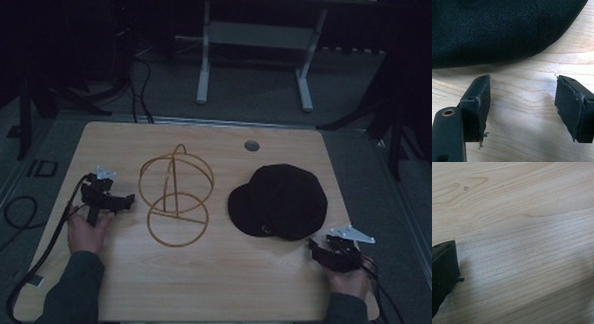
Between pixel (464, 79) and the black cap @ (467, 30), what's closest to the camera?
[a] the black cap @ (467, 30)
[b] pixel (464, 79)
a
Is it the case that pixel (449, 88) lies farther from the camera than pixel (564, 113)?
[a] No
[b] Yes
b
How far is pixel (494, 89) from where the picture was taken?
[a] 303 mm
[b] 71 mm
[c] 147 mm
c
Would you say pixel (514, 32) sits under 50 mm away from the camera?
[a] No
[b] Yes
a
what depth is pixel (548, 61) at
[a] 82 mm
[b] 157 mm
b
